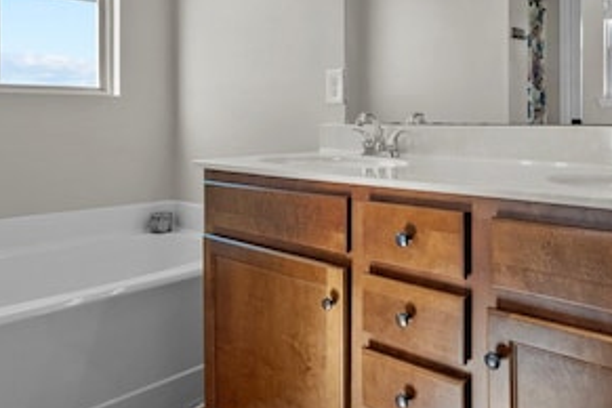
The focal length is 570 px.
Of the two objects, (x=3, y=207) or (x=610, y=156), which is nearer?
(x=610, y=156)

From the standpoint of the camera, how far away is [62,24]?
2.60 metres

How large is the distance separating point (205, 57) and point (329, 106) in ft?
2.83

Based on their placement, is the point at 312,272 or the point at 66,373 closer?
the point at 312,272

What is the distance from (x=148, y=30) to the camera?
108 inches

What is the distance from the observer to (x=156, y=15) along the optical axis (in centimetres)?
276

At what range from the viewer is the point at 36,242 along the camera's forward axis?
8.27ft

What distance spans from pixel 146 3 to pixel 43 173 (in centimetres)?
93

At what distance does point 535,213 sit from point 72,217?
7.12 feet

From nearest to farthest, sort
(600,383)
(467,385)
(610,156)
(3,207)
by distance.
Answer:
(600,383)
(467,385)
(610,156)
(3,207)

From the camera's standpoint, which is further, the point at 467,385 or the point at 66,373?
the point at 66,373

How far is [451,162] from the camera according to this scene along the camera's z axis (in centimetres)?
161

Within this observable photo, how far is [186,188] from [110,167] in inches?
14.6

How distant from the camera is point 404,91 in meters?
1.83

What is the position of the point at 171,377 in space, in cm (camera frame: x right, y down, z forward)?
(-45, 58, 212)

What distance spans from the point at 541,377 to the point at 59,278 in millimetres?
2130

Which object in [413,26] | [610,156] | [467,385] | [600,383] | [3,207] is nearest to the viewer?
[600,383]

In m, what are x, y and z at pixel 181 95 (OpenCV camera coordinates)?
(-0.61, -0.56, 2.84)

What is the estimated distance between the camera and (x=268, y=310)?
155 centimetres

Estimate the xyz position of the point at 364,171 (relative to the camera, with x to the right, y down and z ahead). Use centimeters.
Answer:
(15, -9, 143)

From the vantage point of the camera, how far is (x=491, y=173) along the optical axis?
4.37ft

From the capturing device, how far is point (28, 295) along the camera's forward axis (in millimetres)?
2477

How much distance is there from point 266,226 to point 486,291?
0.66m
